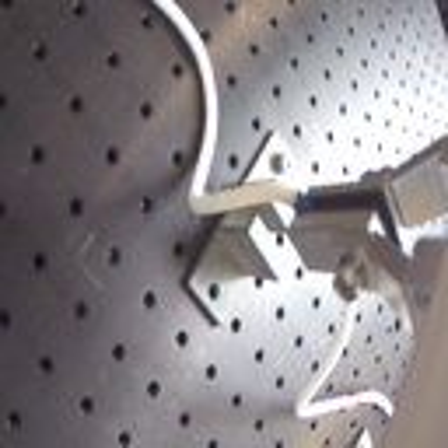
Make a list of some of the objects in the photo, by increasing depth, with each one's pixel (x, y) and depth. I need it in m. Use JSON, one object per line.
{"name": "white cable", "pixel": [201, 201], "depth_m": 0.173}
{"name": "metal bracket", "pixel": [246, 246], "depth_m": 0.184}
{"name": "white cable", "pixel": [306, 407], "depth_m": 0.238}

